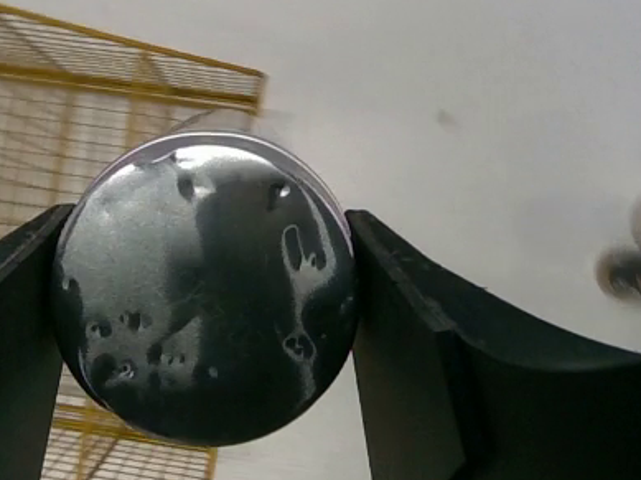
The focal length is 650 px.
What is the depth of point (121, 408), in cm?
11.5
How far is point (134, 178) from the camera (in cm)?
11.5
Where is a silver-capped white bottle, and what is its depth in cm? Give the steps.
Pixel: (203, 309)
Edge pixels: (204, 132), (204, 444)
Span in the image = 444 - 132 = 312 px
Physical span ≈ 5.6 cm
Depth = focal length × physical span / span in the image = 650 × 5.6 / 312 = 11.7 cm
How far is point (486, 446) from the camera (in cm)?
6.4
